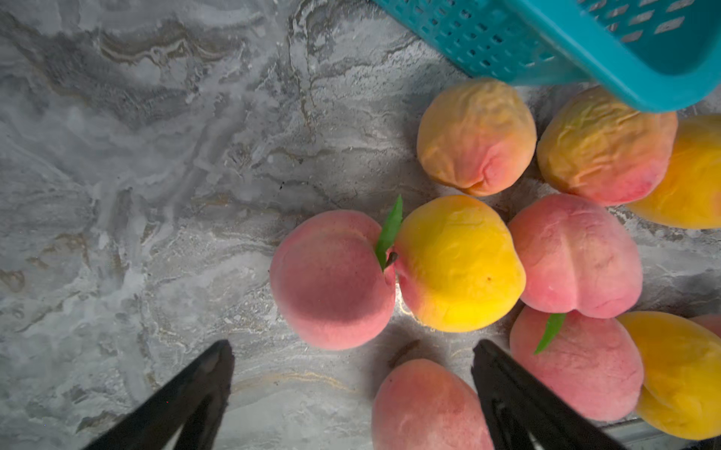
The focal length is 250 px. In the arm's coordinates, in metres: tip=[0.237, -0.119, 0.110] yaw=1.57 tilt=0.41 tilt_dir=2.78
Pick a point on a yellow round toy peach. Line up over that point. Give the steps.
Yellow round toy peach: at (477, 132)
Going straight down, the gripper lands at: (345, 311)
Error right in the picture ≈ 0.073 m
Error up in the picture ≈ 0.087 m
Picture right, in the arm's axes = (cos(yaw), sin(yaw)) = (cos(1.57), sin(1.57)) = (0.001, 1.000)
Picture up, in the arm's axes = (-sin(yaw), cos(yaw)) = (-1.000, 0.001)
Move = error right × picture right + error up × picture up = 0.073 × (0.001, 1.000) + 0.087 × (-1.000, 0.001) = (-0.087, 0.073) m
Goal = tip + move = (0.237, -0.119) + (-0.087, 0.073) = (0.150, -0.046) m
Distance to move = √((-0.087)² + 0.073²) = 0.114 m
Lined up already (within 0.02 m)? 0.114 ≥ 0.02, so no
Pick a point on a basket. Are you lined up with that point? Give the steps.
Basket: at (647, 45)
Going straight down, the gripper lands at: (345, 311)
Error right in the picture ≈ 0.145 m
Error up in the picture ≈ 0.121 m
Picture right, in the arm's axes = (cos(yaw), sin(yaw)) = (cos(1.57), sin(1.57)) = (0.001, 1.000)
Picture up, in the arm's axes = (-sin(yaw), cos(yaw)) = (-1.000, 0.001)
Move = error right × picture right + error up × picture up = 0.145 × (0.001, 1.000) + 0.121 × (-1.000, 0.001) = (-0.121, 0.145) m
Goal = tip + move = (0.237, -0.119) + (-0.121, 0.145) = (0.116, 0.026) m
Distance to move = √((-0.121)² + 0.145²) = 0.189 m
Lined up (within 0.02 m)? 0.189 ≥ 0.02, so no
